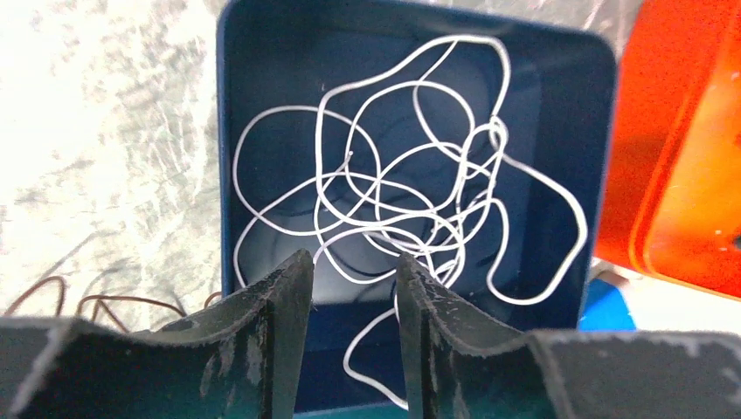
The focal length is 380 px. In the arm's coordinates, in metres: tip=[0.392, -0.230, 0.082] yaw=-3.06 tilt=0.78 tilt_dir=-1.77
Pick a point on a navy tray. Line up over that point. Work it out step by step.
Navy tray: at (300, 45)
Spot straight below the gripper: (327, 224)
Offset right in the picture ≈ -0.014 m
Offset up in the picture ≈ 0.094 m
Picture right, in the arm's axes = (cos(yaw), sin(yaw)) = (cos(-3.06), sin(-3.06)) = (-0.997, -0.082)
Picture up, in the arm's axes = (-sin(yaw), cos(yaw)) = (0.082, -0.997)
Move = offset right * picture right + offset up * picture up = -0.014 * (-0.997, -0.082) + 0.094 * (0.082, -0.997) = (0.022, -0.093) m
New position = tip + move = (0.392, -0.230) + (0.022, -0.093) = (0.414, -0.323) m
Distance to move = sqrt(0.022^2 + (-0.093)^2) = 0.096 m
Lined up before the move (within 0.02 m)? 0.096 >= 0.02, so no
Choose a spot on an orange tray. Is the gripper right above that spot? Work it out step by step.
Orange tray: at (670, 224)
Spot straight below the gripper: (327, 224)
Offset right in the picture ≈ 0.262 m
Offset up in the picture ≈ -0.010 m
Picture right, in the arm's axes = (cos(yaw), sin(yaw)) = (cos(-3.06), sin(-3.06)) = (-0.997, -0.082)
Picture up, in the arm's axes = (-sin(yaw), cos(yaw)) = (0.082, -0.997)
Move = offset right * picture right + offset up * picture up = 0.262 * (-0.997, -0.082) + (-0.010) * (0.082, -0.997) = (-0.262, -0.012) m
New position = tip + move = (0.392, -0.230) + (-0.262, -0.012) = (0.130, -0.242) m
Distance to move = sqrt((-0.262)^2 + (-0.012)^2) = 0.262 m
Lined up (within 0.02 m)? 0.262 >= 0.02, so no
